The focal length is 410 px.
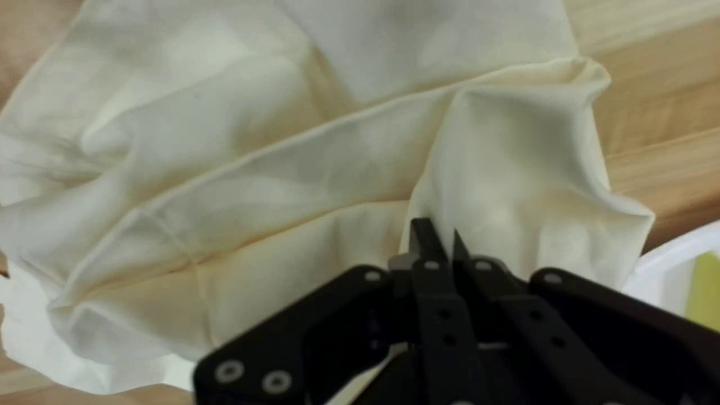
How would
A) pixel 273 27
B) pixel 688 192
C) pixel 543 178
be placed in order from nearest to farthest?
pixel 273 27, pixel 543 178, pixel 688 192

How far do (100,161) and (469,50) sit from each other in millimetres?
161

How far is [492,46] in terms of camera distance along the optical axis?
15.5 cm

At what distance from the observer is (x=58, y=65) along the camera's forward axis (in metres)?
0.160

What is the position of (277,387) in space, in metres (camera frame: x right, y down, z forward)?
(-0.017, 0.038, 0.085)

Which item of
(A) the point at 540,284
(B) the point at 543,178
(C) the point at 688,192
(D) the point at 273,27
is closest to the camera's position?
(A) the point at 540,284

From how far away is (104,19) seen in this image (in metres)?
0.150

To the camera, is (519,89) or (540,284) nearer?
(540,284)

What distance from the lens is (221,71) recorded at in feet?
0.528

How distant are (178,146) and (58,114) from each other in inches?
1.89

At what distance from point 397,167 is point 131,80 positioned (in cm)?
11.2

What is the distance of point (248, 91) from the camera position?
163mm

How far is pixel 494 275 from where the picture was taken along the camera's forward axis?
0.122 meters

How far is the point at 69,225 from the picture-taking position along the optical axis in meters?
0.190

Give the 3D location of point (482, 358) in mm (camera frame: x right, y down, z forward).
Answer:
(26, 34, 89)

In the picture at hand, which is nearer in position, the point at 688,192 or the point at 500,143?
the point at 500,143

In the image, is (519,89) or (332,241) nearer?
(519,89)

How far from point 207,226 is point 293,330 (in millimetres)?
115

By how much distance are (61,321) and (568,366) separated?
0.756 ft

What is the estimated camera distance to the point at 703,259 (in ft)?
0.779

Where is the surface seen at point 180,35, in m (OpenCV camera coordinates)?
(-0.067, -0.062, 0.153)

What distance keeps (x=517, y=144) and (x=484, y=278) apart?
7.2cm

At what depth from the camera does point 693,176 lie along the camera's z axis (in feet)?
0.660
